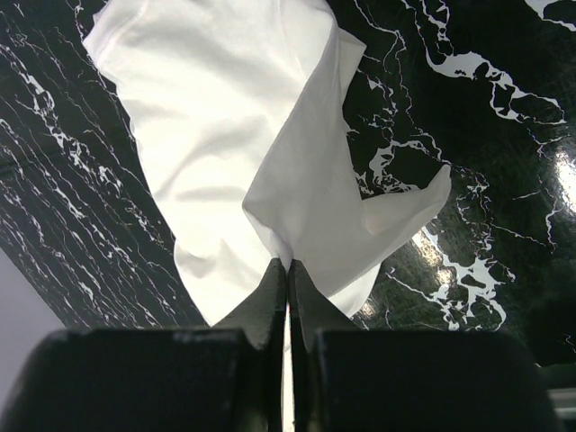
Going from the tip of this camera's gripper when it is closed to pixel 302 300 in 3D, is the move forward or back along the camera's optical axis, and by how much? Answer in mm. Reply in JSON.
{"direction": "back", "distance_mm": 53}

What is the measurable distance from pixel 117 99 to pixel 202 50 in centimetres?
15.5

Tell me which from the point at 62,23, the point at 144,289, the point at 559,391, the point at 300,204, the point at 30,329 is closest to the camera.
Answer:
the point at 300,204

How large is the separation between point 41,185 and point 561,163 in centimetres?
65.7

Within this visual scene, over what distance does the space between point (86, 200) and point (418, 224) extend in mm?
464

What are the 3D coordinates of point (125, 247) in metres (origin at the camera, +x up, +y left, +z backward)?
(-0.041, 0.241, -0.509)

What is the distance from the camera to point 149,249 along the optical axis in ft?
1.573

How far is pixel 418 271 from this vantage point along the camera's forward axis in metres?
0.292

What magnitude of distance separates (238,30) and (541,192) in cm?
24.0

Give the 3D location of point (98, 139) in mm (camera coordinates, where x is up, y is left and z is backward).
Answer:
(98, 236, -426)

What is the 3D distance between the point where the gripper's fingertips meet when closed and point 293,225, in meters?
0.041

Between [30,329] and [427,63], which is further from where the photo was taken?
[30,329]

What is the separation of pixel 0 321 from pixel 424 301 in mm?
892

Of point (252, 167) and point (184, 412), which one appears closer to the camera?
point (184, 412)

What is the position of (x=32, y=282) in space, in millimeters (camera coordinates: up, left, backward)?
(-138, 575, -774)

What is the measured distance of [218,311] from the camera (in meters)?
0.386

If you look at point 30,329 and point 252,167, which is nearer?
point 252,167

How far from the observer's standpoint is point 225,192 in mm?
327

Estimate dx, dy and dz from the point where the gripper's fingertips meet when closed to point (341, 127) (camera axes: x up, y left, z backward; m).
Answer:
(0.084, -0.037, -0.096)

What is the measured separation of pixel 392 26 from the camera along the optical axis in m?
0.223

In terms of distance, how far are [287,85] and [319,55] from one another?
0.110 feet

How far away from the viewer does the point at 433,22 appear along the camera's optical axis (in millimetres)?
212

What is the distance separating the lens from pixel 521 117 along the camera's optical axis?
0.211 m

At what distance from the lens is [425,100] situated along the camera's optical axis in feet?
0.764

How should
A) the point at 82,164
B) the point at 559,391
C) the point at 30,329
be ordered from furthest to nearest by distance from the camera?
the point at 30,329
the point at 82,164
the point at 559,391

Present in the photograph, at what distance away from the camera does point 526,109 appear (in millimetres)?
208

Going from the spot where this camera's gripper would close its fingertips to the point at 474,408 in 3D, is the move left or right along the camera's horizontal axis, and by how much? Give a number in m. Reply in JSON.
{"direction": "right", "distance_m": 0.017}
